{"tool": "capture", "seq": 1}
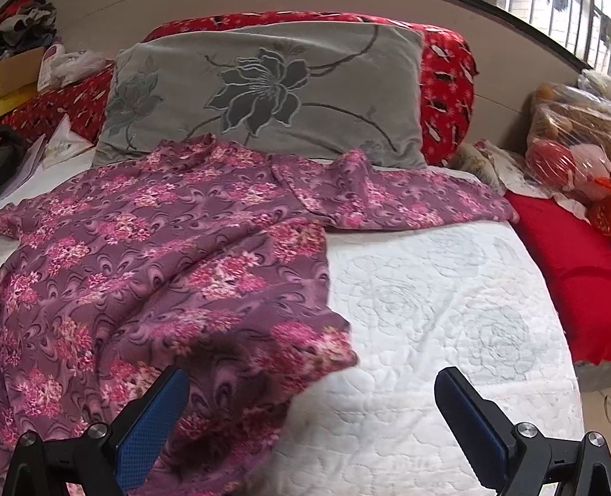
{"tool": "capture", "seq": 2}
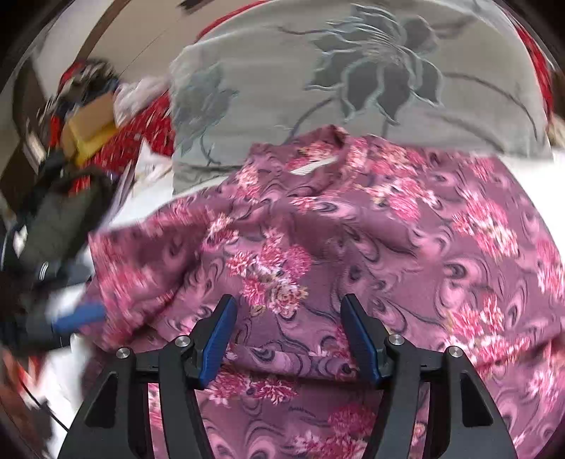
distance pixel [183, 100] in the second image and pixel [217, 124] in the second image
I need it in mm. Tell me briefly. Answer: ~98mm
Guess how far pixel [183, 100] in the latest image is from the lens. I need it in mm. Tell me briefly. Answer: 262mm.
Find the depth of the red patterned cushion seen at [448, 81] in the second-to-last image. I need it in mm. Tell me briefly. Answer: 468mm from the camera.
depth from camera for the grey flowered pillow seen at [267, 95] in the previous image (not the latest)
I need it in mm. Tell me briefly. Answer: Roughly 425mm.
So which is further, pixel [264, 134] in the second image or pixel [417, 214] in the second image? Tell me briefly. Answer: Pixel [264, 134] in the second image is further.
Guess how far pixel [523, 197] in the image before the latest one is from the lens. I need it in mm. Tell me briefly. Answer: 502mm, roughly.
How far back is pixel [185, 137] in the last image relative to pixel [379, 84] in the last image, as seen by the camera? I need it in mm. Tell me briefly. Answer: Depth difference is 114mm.
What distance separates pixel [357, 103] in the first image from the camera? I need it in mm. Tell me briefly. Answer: 422mm, roughly.
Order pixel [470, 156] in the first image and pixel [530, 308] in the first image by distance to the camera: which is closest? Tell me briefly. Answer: Pixel [530, 308] in the first image is closer to the camera.
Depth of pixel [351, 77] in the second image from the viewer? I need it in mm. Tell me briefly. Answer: 175mm from the camera.
